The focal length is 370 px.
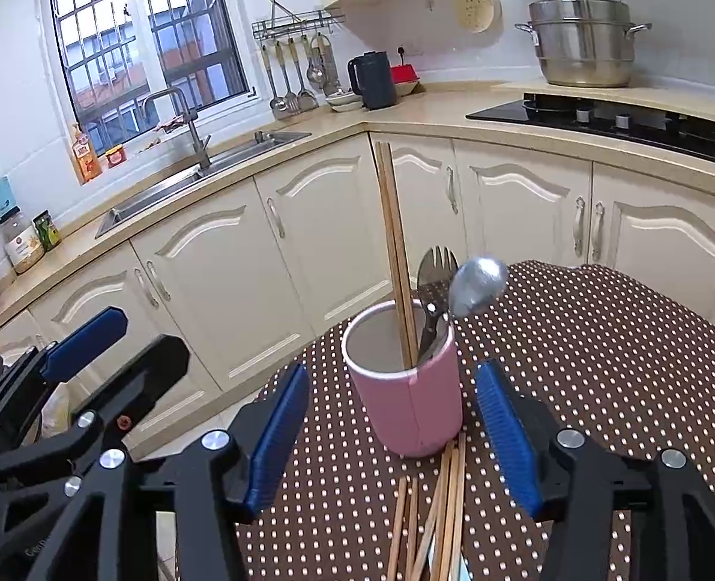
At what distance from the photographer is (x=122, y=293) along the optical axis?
963 mm

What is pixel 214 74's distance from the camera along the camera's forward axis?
141.3cm

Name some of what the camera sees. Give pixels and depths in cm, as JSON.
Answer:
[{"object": "loose chopsticks", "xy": [441, 552], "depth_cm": 20.6}, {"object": "cloth-covered counter", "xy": [631, 385], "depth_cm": 26.6}]

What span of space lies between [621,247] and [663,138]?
252 mm

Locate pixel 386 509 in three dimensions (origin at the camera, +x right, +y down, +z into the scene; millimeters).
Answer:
(19, 173, 255)

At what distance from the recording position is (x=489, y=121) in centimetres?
82.4

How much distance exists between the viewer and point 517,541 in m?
0.202

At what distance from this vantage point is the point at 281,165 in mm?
1098

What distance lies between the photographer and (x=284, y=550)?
0.240 m

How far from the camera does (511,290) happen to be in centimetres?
42.5

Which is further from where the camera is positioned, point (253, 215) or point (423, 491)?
point (253, 215)

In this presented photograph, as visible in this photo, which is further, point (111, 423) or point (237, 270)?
point (237, 270)

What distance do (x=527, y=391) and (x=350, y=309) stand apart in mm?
1170

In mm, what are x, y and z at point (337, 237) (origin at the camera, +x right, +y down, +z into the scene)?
(-73, -187, 1302)

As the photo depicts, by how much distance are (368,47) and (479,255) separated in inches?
51.56

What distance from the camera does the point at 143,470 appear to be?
0.243 feet

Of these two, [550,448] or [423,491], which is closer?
[550,448]

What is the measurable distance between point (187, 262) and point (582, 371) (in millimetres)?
1056
